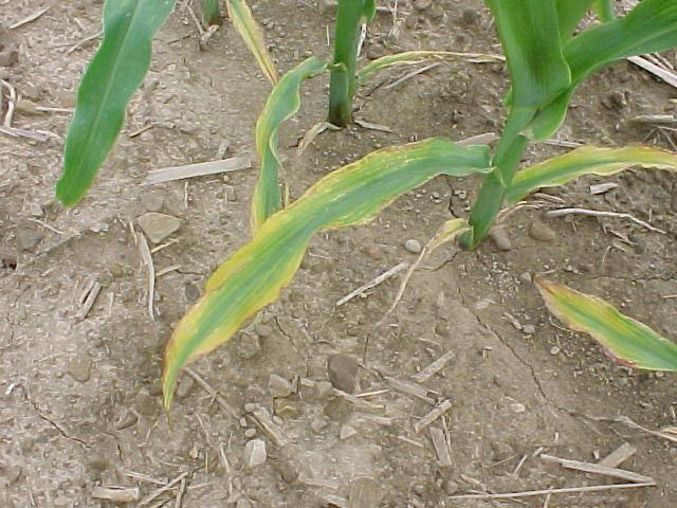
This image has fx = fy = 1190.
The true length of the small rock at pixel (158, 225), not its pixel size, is 3.4 centimetres.
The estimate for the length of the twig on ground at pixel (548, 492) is 15.2 centimetres.
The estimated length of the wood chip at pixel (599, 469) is 8.7 centimetres.
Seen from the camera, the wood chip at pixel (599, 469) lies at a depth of 89.2 centimetres.
